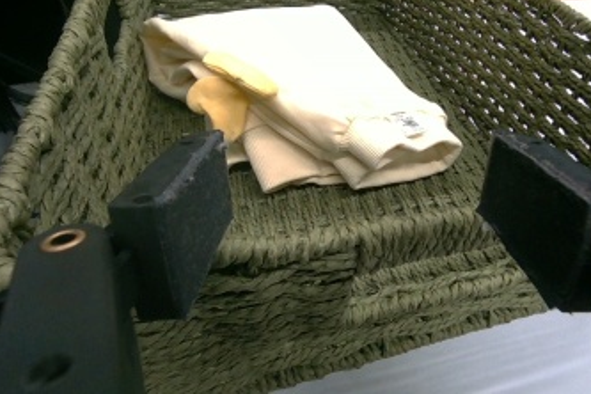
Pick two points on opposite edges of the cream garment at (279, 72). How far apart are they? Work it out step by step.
Physical span ≈ 19.3 cm
Endpoints: (203, 16), (420, 176)
Span in the image = √((420 - 203)² + (176 - 16)²) = 270 px
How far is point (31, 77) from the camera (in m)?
1.16
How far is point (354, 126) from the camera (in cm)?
22.4
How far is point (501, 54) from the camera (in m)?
0.27
